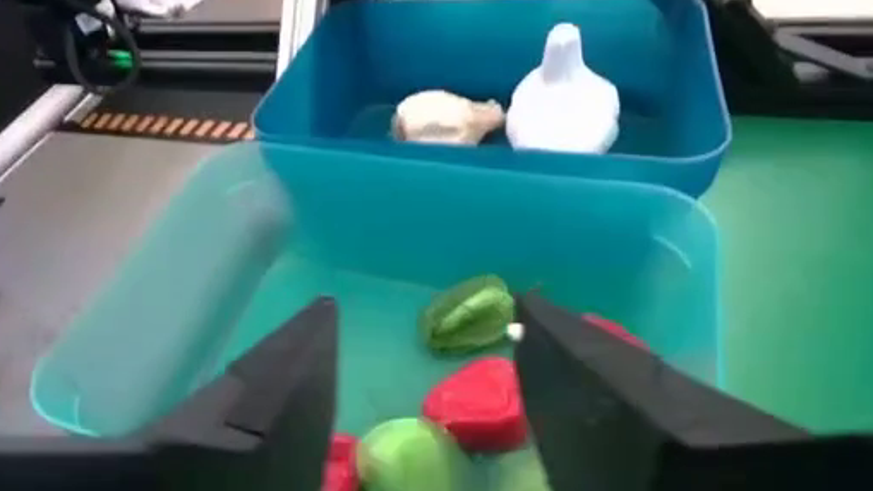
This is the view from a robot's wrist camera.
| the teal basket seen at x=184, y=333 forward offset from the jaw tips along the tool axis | 9 cm. |
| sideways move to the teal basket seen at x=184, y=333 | Left: 8 cm. |
